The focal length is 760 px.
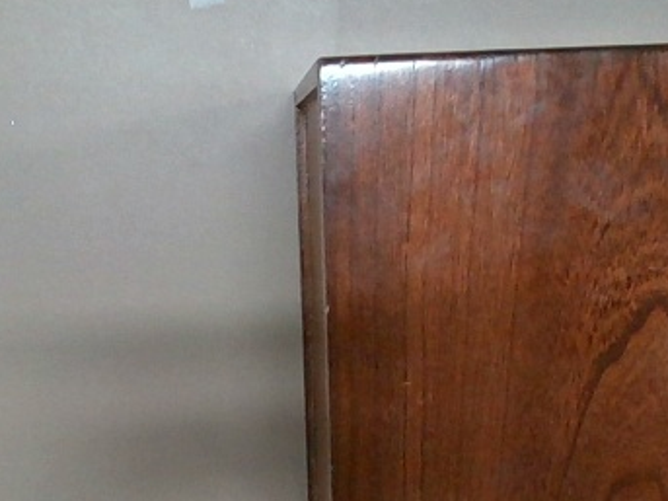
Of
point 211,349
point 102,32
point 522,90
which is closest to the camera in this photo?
point 522,90

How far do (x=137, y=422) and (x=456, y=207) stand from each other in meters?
0.327

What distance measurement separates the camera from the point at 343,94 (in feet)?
1.117

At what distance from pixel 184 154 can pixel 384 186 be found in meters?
0.235

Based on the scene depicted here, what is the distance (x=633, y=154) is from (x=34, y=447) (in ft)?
1.493

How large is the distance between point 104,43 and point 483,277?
322mm

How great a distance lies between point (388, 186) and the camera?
1.141ft

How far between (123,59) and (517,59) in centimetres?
29.2

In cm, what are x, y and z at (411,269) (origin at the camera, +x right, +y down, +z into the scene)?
(3.5, 0.9, 35.4)

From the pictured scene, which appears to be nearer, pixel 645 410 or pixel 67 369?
pixel 645 410

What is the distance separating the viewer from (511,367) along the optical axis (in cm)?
36.7

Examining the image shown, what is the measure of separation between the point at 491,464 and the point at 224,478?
0.267 meters

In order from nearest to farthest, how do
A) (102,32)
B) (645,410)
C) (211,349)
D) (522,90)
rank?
(522,90), (645,410), (102,32), (211,349)

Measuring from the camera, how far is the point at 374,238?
350 millimetres

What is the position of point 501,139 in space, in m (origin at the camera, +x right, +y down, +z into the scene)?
(0.074, -0.049, 0.352)

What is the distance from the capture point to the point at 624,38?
1.855ft

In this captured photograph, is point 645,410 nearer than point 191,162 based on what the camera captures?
Yes

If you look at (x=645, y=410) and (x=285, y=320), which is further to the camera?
(x=285, y=320)

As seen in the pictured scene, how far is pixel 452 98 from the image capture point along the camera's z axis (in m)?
0.346

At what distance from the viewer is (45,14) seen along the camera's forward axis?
515 mm

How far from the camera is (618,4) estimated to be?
22.11 inches

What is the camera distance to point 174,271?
548mm

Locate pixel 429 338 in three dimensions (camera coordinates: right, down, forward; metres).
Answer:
(0.044, 0.042, 0.360)
